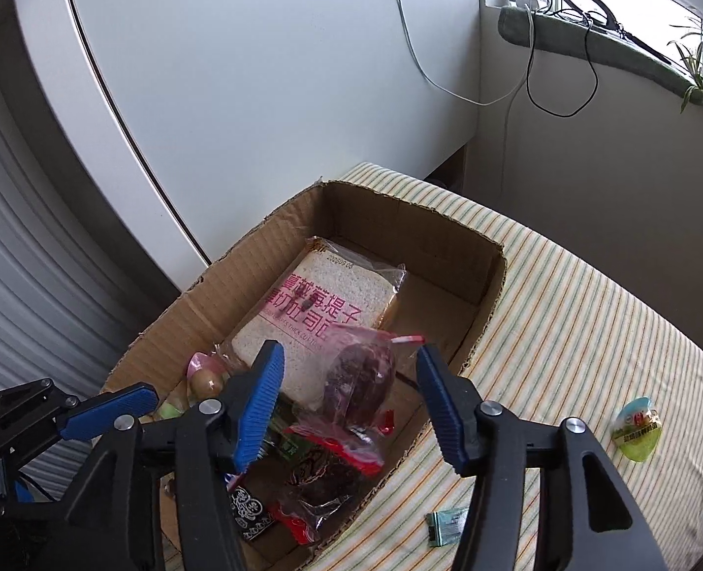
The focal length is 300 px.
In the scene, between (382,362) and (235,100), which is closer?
(382,362)

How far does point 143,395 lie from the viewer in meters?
0.113

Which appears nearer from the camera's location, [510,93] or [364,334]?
[364,334]

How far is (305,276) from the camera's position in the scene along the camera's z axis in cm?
21.4

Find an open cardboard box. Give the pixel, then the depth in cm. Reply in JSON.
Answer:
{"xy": [420, 236], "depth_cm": 22.1}

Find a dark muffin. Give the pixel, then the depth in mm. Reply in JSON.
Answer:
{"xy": [357, 379], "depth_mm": 142}

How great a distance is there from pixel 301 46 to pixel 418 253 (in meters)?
0.228

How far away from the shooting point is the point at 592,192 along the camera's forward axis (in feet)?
1.486

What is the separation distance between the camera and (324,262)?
0.216 metres

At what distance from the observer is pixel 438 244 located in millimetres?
213

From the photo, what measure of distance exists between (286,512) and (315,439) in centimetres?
4.7

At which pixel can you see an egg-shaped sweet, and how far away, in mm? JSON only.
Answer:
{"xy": [205, 379], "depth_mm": 193}

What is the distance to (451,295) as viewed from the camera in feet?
0.750

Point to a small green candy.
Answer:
[446,526]

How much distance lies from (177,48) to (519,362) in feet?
1.138

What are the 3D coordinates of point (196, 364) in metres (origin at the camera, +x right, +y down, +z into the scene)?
(-0.118, 0.062, 0.205)

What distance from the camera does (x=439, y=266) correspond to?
224 millimetres

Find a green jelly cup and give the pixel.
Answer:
(638, 428)

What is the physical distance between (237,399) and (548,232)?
744mm

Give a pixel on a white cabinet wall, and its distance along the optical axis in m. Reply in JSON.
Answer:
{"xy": [246, 108], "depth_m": 0.225}

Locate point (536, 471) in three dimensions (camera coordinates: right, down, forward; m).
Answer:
(0.123, 0.125, 0.144)

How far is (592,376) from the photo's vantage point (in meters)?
0.170

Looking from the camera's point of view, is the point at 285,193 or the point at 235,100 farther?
the point at 285,193
